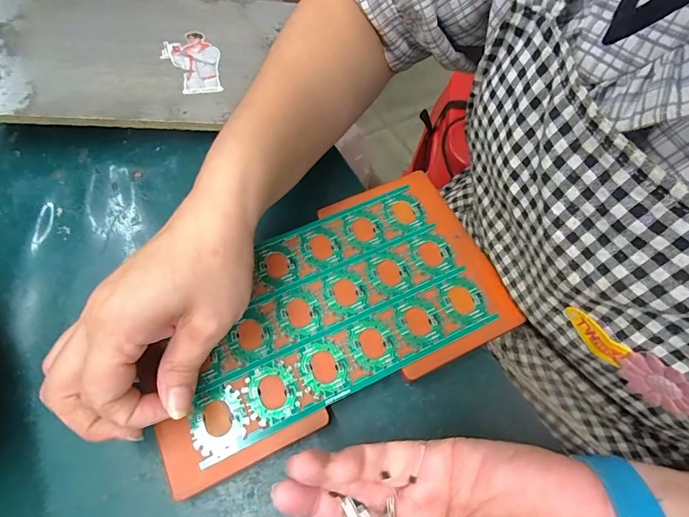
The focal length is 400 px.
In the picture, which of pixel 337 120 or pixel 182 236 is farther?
pixel 337 120

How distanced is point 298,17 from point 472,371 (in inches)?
10.73

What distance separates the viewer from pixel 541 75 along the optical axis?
0.202m

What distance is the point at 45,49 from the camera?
36.0 cm

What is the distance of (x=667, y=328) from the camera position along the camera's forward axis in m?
0.181

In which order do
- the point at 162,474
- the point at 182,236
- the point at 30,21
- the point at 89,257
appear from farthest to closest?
the point at 30,21
the point at 89,257
the point at 162,474
the point at 182,236

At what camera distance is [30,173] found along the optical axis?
330mm

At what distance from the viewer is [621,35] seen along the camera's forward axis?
0.169 meters

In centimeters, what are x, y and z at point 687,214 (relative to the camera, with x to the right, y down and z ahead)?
(13.0, -1.7, 15.2)

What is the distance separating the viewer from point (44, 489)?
23.2 centimetres

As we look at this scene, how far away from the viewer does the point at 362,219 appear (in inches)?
11.81

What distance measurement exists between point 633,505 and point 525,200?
14.4 centimetres

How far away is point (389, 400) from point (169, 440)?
0.134 meters

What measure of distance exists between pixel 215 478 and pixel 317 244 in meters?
0.158

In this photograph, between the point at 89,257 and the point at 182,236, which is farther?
the point at 89,257

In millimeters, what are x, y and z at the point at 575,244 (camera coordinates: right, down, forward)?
(113, -7, 195)

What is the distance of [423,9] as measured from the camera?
9.70 inches

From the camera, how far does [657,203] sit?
16.0 centimetres

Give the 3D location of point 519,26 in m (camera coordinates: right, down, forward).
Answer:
(0.092, -0.122, 0.210)

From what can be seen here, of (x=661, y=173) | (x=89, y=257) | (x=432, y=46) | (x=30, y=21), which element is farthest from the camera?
(x=30, y=21)

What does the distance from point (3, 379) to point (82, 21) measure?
0.331 meters

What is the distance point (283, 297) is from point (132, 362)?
0.336 feet

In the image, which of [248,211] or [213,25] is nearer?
[248,211]
